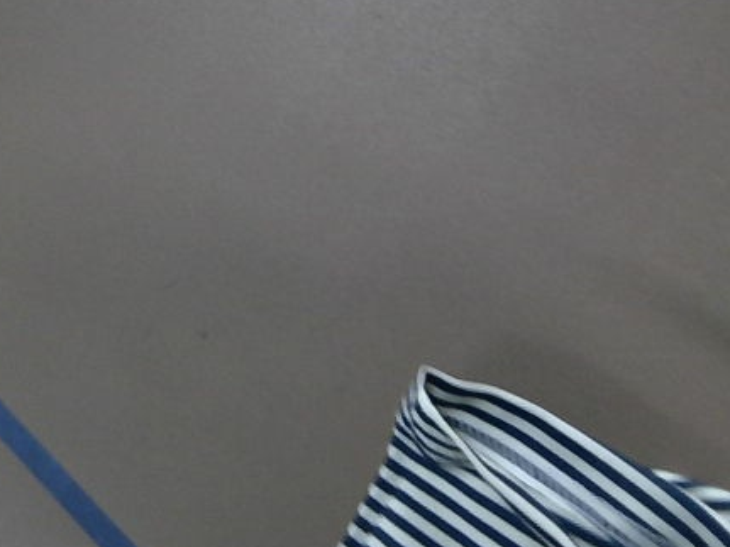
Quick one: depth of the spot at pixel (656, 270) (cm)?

21.5 centimetres.

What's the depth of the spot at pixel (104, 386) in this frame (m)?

0.264 metres.

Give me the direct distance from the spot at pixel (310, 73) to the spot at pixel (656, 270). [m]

0.122 metres.

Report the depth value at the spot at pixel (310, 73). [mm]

252 millimetres.

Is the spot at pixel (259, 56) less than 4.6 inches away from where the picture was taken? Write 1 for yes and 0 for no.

0

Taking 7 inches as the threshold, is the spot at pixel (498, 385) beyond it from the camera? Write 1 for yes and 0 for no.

1

